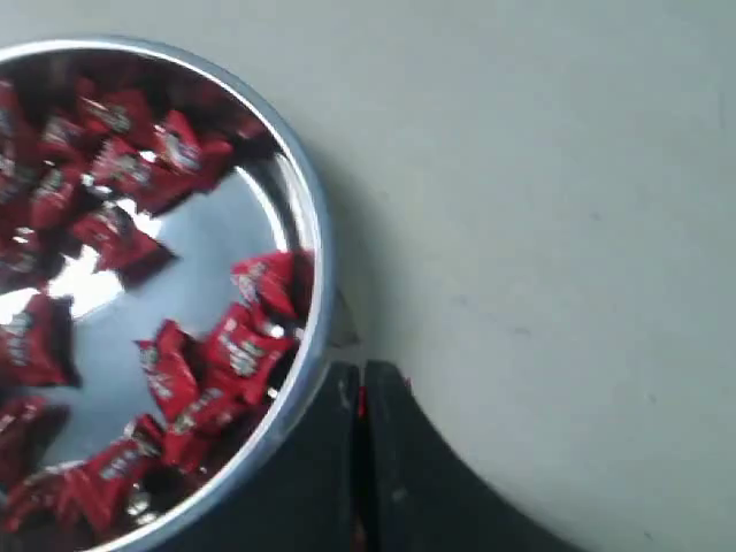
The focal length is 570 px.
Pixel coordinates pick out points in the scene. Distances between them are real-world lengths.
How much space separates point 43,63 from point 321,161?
133 mm

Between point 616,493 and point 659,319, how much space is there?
82mm

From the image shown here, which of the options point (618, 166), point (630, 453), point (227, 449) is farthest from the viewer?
point (618, 166)

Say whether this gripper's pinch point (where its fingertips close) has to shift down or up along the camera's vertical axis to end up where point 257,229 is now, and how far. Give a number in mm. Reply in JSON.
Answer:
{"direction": "up", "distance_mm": 43}

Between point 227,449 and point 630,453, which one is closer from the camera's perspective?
point 227,449

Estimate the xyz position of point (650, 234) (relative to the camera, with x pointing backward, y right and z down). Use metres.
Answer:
(-0.282, 0.140, -0.009)

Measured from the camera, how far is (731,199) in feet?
0.95

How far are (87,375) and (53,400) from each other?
0.02 meters

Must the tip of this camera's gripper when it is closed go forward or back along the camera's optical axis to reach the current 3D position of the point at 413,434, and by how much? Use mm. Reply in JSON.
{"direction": "back", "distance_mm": 33}

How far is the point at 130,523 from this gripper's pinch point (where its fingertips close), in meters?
0.14

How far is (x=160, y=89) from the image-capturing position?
0.27m

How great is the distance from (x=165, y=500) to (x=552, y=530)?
16.2 centimetres

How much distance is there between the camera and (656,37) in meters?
0.31

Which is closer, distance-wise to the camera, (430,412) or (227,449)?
(227,449)

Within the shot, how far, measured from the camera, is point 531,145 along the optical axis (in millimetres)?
292

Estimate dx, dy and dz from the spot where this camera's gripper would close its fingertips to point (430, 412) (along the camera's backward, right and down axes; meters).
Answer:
(-0.138, 0.030, 0.041)

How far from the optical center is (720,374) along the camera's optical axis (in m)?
0.27

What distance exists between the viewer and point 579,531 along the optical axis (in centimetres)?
24.8

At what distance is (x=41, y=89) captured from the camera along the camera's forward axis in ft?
0.88

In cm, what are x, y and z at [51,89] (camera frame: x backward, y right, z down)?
(-27.1, -14.9, -7.7)

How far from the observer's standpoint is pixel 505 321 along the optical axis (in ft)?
0.88

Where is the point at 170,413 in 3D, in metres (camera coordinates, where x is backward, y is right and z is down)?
(-0.229, -0.079, 0.065)

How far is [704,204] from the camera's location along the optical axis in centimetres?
28.7

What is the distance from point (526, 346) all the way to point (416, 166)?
0.338 feet

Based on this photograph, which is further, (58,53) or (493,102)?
(493,102)

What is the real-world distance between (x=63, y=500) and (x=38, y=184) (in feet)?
0.45

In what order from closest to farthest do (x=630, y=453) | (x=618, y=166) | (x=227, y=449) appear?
(x=227, y=449) → (x=630, y=453) → (x=618, y=166)
